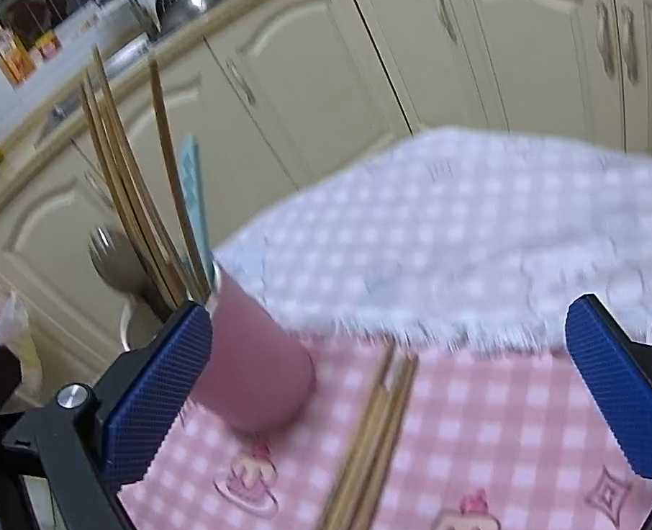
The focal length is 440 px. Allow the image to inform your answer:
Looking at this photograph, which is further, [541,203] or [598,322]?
[541,203]

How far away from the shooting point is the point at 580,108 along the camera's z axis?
71.6 cm

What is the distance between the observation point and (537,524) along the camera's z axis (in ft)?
0.608

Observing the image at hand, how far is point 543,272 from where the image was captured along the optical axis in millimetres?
268

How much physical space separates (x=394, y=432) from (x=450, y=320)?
8.2cm

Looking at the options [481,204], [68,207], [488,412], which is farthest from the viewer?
[68,207]

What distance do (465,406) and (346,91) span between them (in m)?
1.182

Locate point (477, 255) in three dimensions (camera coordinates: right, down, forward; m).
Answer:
(0.107, -0.005, 0.304)

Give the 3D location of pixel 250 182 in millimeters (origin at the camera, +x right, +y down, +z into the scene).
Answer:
(-223, -233, 1270)

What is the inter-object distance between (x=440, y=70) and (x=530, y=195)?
2.847 feet

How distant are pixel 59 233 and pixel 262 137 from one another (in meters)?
0.646

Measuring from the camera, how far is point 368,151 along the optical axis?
142.0 centimetres

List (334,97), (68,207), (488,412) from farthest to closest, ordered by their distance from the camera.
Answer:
1. (334,97)
2. (68,207)
3. (488,412)

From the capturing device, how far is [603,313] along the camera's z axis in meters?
0.093

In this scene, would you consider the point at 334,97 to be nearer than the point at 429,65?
No

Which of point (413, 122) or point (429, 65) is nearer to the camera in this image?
point (429, 65)

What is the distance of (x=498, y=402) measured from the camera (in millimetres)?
238

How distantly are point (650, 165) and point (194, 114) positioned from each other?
1.061m

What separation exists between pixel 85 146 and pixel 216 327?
0.986 metres

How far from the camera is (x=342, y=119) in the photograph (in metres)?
1.307

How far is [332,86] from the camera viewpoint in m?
1.230

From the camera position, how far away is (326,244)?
38.6 cm

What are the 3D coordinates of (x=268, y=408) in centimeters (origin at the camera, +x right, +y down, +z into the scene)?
(-3.9, 9.5, 28.1)
